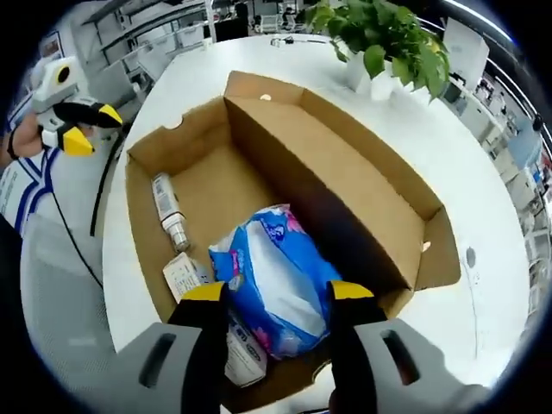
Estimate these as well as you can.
<question>What margin of depth does the point at (142, 308) have over the point at (280, 341), in centimetres?</question>
<answer>5.1 centimeters</answer>
<question>What margin of depth does the point at (287, 251) have over the point at (293, 332), in centimetres?</question>
<answer>3.4 centimeters</answer>
<question>What margin of depth does the point at (228, 196) have over the point at (341, 211), in centimetres?</question>
<answer>9.9 centimeters</answer>
